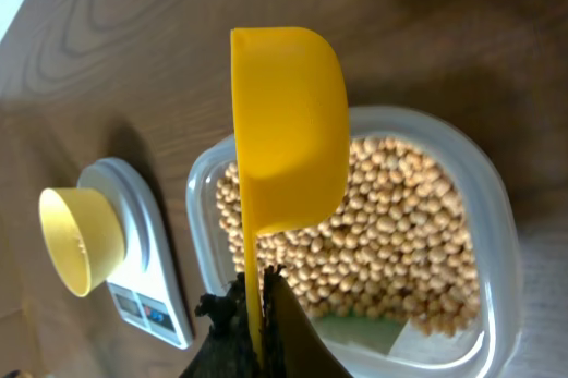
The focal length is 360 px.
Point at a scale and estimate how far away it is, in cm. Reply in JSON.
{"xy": [142, 281], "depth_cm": 39.9}
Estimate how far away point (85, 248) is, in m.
0.329
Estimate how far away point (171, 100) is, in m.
0.327
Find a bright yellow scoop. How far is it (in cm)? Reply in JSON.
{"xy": [294, 136], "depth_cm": 9.4}
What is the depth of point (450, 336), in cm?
14.9
